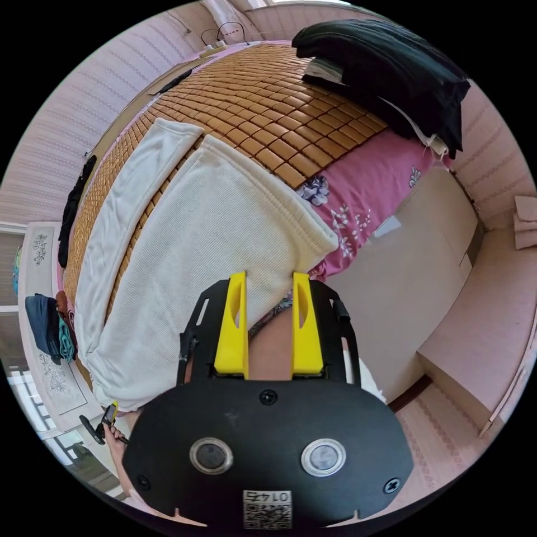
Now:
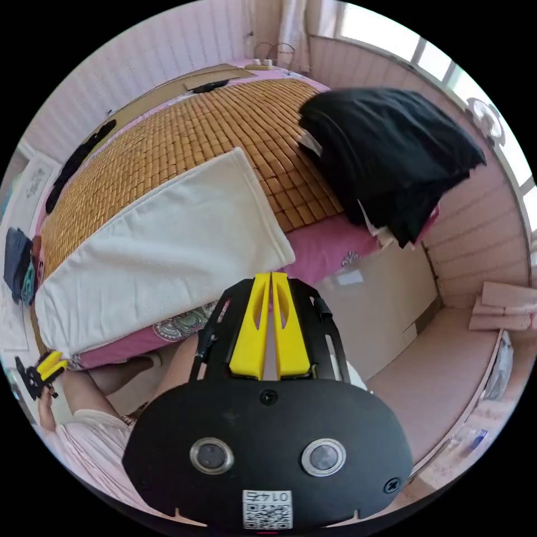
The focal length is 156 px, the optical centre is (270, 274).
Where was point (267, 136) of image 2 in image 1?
[264, 84]
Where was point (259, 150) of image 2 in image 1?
[263, 96]
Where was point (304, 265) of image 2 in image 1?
[379, 190]
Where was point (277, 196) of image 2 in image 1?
[309, 125]
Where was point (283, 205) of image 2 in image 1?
[322, 131]
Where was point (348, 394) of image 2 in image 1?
on the gripper
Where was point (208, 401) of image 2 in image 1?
on the gripper
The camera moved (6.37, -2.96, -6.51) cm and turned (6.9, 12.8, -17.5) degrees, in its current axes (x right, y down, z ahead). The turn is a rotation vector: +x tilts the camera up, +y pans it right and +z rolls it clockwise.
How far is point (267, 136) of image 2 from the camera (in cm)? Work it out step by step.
Same point in image 1: (264, 84)
Lens distortion: too large to triangulate
Depth ≈ 28.3 cm
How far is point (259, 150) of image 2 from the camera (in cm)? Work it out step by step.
Same point in image 1: (263, 96)
Lens distortion: too large to triangulate
Depth ≈ 27.5 cm
